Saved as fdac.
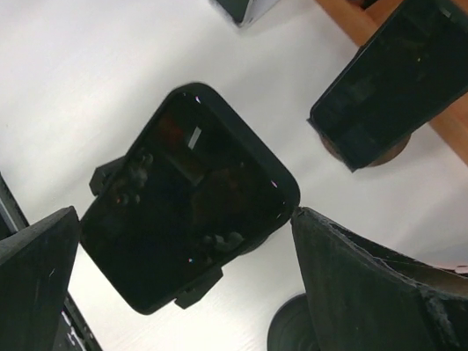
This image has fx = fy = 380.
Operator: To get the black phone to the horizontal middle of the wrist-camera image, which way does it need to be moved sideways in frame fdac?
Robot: left
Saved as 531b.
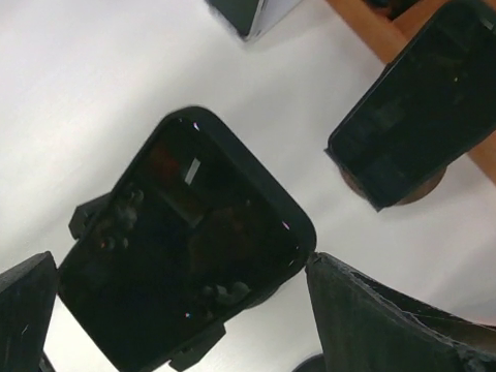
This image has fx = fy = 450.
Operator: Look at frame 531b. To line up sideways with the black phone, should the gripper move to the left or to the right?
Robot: right
